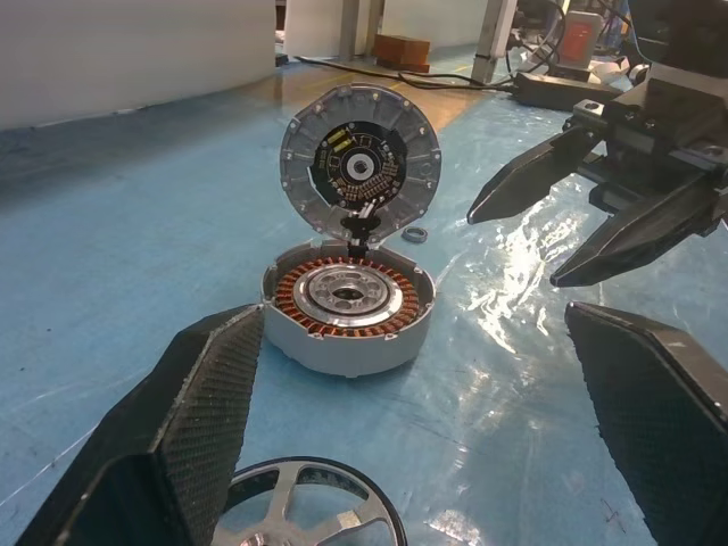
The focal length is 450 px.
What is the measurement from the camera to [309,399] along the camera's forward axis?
0.217m

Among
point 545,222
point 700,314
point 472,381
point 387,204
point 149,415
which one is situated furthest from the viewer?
point 545,222

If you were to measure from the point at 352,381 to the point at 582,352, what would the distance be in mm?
147

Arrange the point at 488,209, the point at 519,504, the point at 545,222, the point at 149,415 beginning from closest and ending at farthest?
the point at 149,415 < the point at 519,504 < the point at 488,209 < the point at 545,222

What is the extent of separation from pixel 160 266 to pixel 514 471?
247mm

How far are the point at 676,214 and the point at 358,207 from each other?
0.525 feet

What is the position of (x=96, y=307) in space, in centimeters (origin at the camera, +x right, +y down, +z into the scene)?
(-15.8, 1.8, 25.9)

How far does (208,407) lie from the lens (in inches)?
2.83

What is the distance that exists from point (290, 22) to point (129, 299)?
81.2 cm

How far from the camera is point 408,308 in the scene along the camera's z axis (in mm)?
241

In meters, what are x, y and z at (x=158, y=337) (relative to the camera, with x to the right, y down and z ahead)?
(-0.114, 0.033, 0.245)

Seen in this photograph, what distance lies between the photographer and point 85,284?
0.277m

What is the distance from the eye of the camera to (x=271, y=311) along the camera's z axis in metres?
0.224

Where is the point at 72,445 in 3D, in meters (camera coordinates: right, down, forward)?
(-0.124, 0.071, 0.186)

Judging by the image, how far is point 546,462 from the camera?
0.197 meters

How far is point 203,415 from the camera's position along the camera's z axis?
0.069 meters

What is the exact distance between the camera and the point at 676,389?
0.221 ft

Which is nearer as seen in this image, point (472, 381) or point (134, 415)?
point (134, 415)

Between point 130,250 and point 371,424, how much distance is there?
0.711 feet

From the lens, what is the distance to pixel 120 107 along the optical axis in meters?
0.563

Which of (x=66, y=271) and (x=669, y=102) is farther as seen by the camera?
(x=66, y=271)

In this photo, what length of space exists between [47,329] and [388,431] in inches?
7.63

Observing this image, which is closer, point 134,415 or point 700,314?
point 134,415
